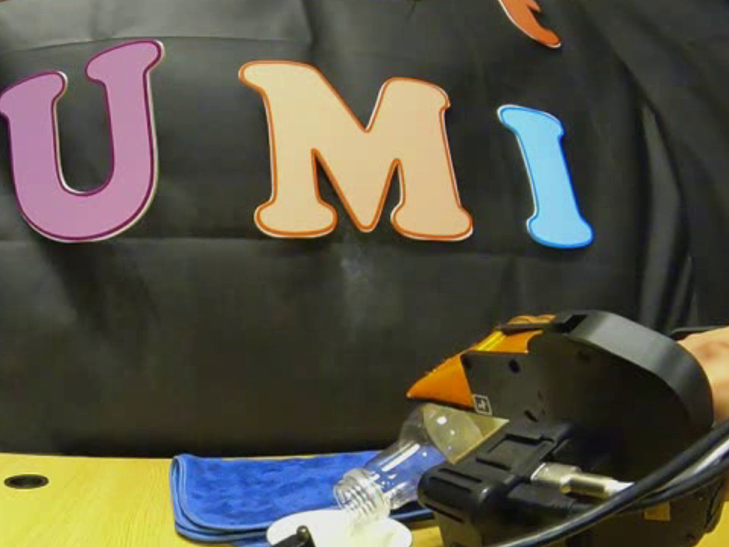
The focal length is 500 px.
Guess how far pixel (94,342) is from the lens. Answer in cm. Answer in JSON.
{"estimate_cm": 55.7}

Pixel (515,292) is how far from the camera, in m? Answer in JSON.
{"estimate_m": 0.783}

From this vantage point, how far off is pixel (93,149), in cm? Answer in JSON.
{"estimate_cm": 56.8}

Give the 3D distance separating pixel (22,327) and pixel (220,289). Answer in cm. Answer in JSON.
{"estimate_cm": 28.3}

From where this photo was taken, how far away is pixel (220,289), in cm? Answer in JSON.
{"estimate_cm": 62.5}

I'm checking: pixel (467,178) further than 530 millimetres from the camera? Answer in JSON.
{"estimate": true}

